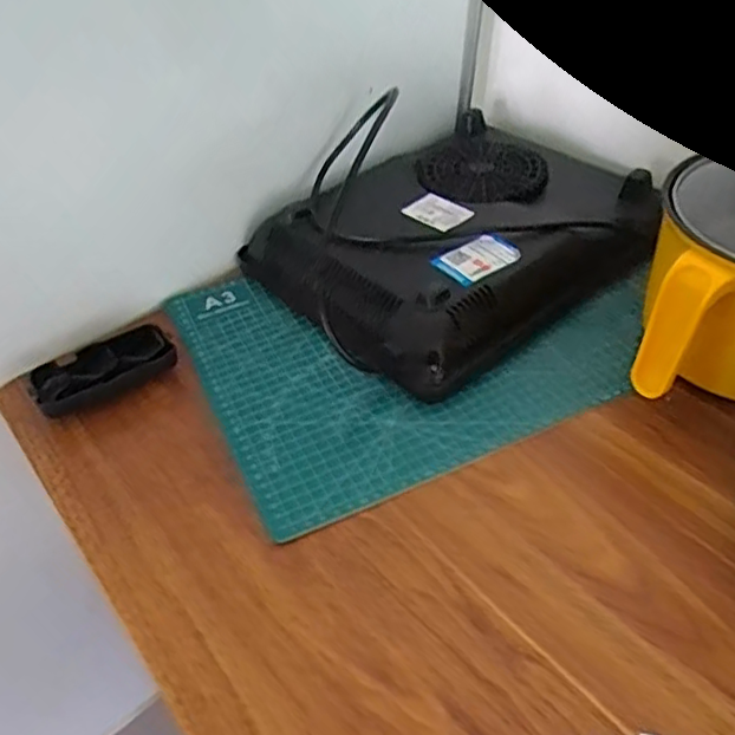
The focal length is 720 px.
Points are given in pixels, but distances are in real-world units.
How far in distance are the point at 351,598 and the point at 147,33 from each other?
15.60 inches

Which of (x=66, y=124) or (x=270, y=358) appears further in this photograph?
(x=270, y=358)

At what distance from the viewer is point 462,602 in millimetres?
424

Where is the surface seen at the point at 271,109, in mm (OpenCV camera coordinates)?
(-91, -244, 682)

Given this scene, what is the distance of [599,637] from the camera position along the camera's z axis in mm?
404

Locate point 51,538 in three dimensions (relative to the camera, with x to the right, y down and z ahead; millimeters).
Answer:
(-347, 187, 791)

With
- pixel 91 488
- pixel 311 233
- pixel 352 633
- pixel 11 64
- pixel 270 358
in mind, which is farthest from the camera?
pixel 311 233

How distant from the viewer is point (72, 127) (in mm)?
446

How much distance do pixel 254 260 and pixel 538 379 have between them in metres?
0.30

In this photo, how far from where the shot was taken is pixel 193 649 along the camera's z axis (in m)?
0.41

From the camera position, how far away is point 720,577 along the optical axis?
42.7cm

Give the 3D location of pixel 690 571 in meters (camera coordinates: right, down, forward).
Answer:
(0.193, 0.122, 0.432)

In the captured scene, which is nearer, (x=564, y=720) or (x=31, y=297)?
(x=564, y=720)

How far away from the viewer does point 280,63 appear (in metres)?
0.67

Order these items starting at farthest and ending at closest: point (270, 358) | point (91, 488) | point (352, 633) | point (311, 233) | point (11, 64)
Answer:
point (311, 233) > point (270, 358) > point (91, 488) > point (352, 633) > point (11, 64)

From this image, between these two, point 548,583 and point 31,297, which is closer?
point 548,583

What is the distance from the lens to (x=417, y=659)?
0.40 meters

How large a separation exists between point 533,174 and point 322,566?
0.44 metres

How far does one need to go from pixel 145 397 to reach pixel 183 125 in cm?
21.9

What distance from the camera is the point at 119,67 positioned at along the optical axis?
0.47 meters

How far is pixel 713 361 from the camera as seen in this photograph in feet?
1.66

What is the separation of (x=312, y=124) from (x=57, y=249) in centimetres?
32.9

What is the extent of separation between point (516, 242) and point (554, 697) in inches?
14.08
